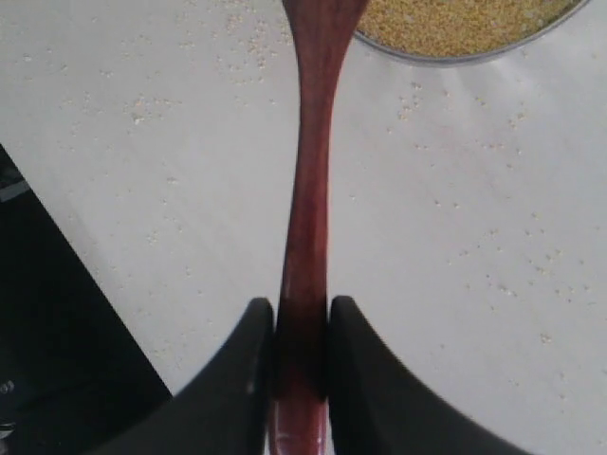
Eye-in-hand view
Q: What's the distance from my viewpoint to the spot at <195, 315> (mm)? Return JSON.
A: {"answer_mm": 319}
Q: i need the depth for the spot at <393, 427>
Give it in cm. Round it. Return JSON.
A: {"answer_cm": 7}
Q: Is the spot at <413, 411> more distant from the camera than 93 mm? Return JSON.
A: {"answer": false}
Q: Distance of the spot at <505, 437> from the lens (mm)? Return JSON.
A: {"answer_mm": 275}
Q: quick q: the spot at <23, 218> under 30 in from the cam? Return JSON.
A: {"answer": true}
